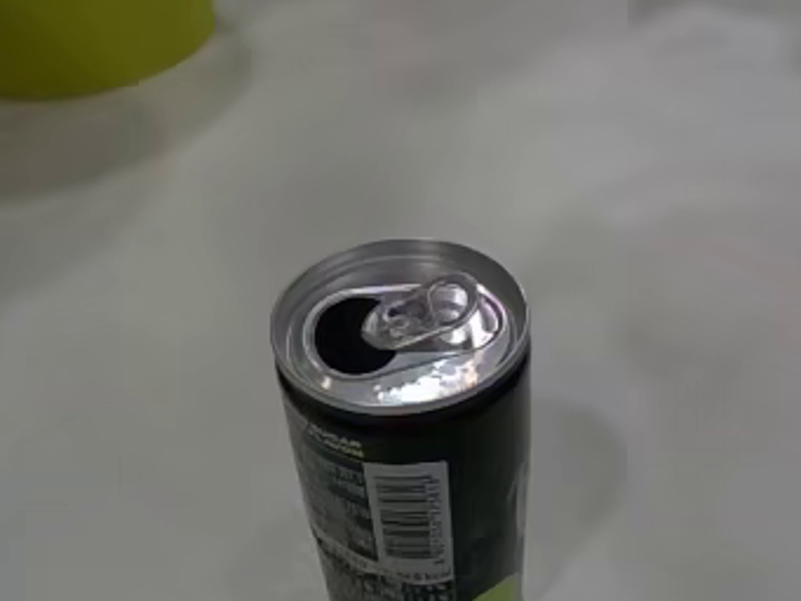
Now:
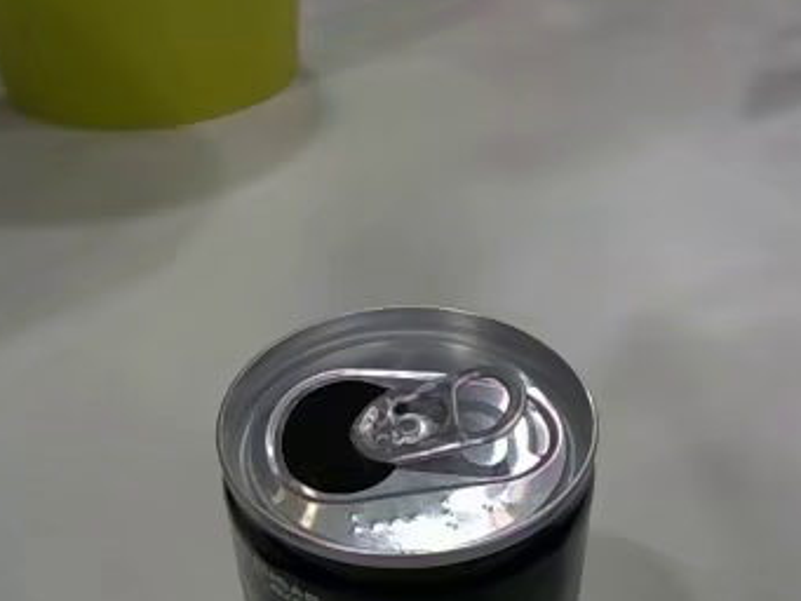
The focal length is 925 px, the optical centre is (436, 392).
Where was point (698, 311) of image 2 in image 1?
[603, 207]
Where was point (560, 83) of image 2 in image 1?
[461, 8]
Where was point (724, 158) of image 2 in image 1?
[615, 66]
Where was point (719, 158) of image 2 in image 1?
[610, 66]
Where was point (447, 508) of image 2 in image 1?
[436, 373]
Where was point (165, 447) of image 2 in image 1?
[176, 376]
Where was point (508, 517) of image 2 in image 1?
[477, 374]
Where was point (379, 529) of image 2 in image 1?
[393, 392]
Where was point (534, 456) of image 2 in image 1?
[488, 333]
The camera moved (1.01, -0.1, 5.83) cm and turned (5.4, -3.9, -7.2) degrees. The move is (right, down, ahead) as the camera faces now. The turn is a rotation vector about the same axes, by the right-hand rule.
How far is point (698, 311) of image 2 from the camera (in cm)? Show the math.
Match in image 1: (603, 207)
Lens distortion: small
With the camera's turn undone = (603, 207) rotated by (-5.4, 3.9, 7.2) degrees = (683, 320)
Parallax in x = 683 - 698 = -15 px
Pixels from centre = 683 - 436 = 247 px
Depth = (focal length × move right - pixels from centre × move ahead) / parallax = (925 × 1.01 - 247 × 5.83) / (-15) = (934.25 - 1440.01) / (-15) = -505.76 / (-15) = 33.7 cm
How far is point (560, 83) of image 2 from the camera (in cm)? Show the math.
Match in image 1: (461, 8)
Lens distortion: small
With the camera's turn undone = (461, 8) rotated by (-5.4, 3.9, 7.2) degrees = (564, 114)
Parallax in y = 114 - 83 = 31 px
Pixels from centre = 114 - 392 = -278 px
Depth = (focal length × move down - pixels from centre × move ahead) / parallax = (925 × (-0.1) - (-278) × 5.83) / 31 = (-92.5 - (-1620.74)) / 31 = 1528.24 / 31 = 49.3 cm
